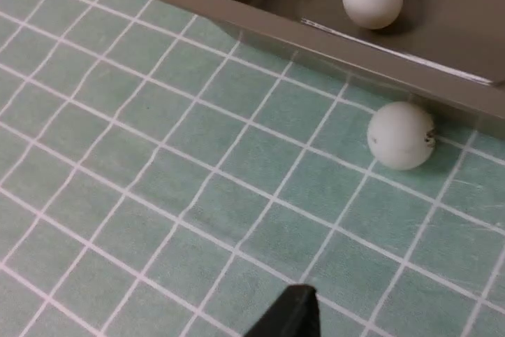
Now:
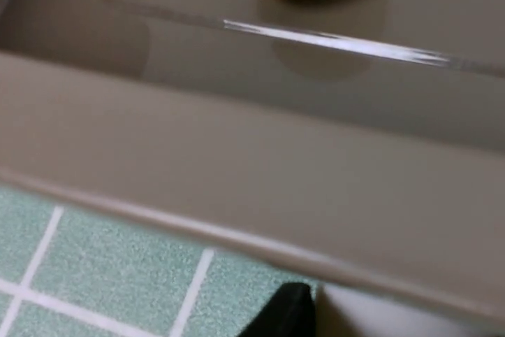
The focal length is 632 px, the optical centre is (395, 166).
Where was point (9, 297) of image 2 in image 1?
[244, 123]
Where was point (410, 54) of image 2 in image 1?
[414, 58]
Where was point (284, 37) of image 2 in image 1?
[369, 44]
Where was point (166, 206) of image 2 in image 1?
[348, 61]
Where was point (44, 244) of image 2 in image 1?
[260, 107]
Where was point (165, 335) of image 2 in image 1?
[305, 142]
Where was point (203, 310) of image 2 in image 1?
[320, 136]
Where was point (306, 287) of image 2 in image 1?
on the gripper
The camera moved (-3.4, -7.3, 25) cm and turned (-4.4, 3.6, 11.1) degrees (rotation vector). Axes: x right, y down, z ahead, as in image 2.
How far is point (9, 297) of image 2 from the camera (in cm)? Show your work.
Match in image 1: (244, 123)
Lens distortion: small
Without the rotation = (244, 123) rotated by (4.4, -3.6, -11.1) degrees = (190, 108)
Shift in y = 108 − 297 = -189 px
Pixels from centre = 108 − 166 = -58 px
Depth = (focal length × move down − pixels from centre × move ahead) / shift = (632 × (-7.3) − (-58) × 25) / (-189) = (-4613.6 − (-1450)) / (-189) = -3163.6 / (-189) = 16.7 cm
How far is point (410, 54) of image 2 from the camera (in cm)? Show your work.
Match in image 1: (414, 58)
Lens distortion: small
Without the rotation = (414, 58) rotated by (4.4, -3.6, -11.1) degrees = (348, 10)
Shift in x = 348 − 410 = -62 px
Pixels from centre = 348 − 395 = -47 px
Depth = (focal length × move right − pixels from centre × move ahead) / shift = (632 × (-3.4) − (-47) × 25) / (-62) = (-2148.8 − (-1175)) / (-62) = -973.8 / (-62) = 15.7 cm
